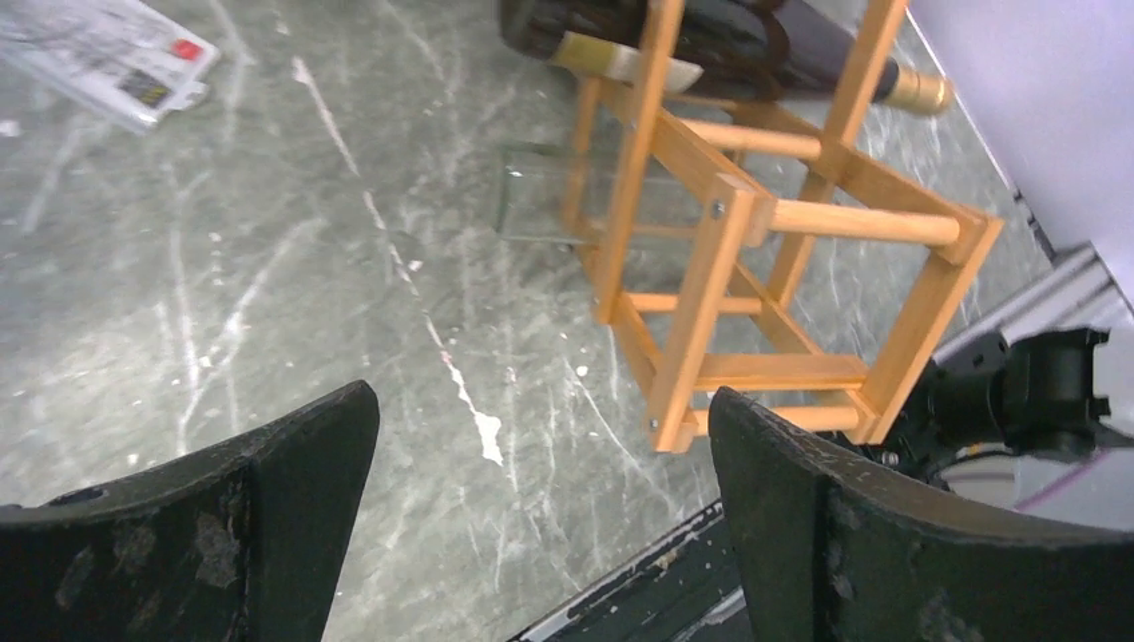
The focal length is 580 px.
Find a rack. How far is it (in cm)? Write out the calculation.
Pixel: (860, 391)
Opposite edges: (563, 226), (1000, 226)
Apparent span = 1000 - 563 = 437 px
True span ≈ 22.8 cm
Depth = focal length × true span / apparent span = 580 × 22.8 / 437 = 30.3 cm
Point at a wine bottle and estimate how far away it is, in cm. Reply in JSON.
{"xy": [761, 50], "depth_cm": 33.3}
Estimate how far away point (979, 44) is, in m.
0.614
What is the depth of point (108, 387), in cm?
34.2
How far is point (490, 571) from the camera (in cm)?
38.1
